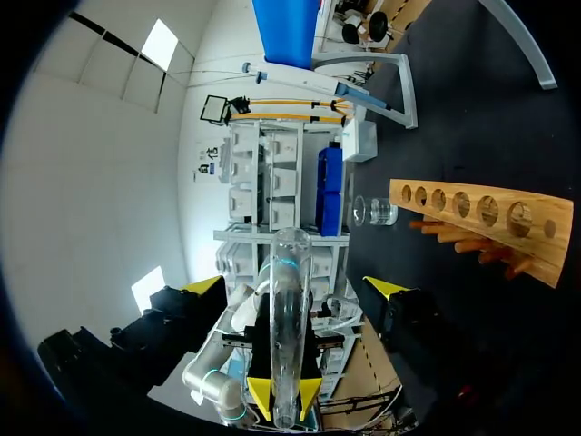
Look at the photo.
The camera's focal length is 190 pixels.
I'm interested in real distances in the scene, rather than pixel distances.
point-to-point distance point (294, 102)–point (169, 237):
2.30 m
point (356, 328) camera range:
2.27 m
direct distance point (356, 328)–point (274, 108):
3.15 m
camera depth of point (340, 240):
1.89 m
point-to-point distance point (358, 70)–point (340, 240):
2.25 m
